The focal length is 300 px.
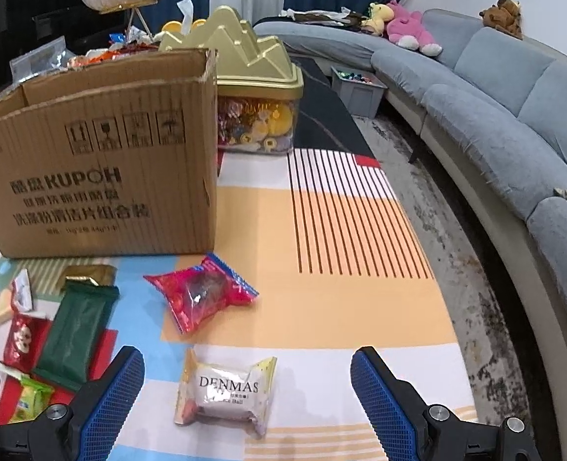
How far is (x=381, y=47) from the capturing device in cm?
155.9

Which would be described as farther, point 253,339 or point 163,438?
point 253,339

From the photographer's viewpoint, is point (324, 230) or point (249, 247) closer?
point (249, 247)

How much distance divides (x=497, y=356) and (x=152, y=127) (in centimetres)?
91.3

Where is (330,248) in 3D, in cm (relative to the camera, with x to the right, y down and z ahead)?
(4.4, 1.7, 28.4)

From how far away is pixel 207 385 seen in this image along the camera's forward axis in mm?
154

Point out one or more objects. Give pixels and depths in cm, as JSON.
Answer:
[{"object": "tabletop", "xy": [366, 309], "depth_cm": 24.0}]

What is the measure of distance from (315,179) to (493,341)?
731 mm

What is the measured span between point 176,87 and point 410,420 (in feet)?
0.61

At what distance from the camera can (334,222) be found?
1.029 ft

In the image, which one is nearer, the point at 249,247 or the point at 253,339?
the point at 253,339

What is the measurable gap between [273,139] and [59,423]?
37.0cm

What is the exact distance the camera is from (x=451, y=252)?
894 millimetres

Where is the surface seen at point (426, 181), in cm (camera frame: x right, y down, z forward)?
(61.2, -21.7, 118.7)

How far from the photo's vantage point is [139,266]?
241mm

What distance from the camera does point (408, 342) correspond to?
0.725 ft

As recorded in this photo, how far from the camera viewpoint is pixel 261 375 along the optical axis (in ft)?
0.54

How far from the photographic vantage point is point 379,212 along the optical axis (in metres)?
0.34
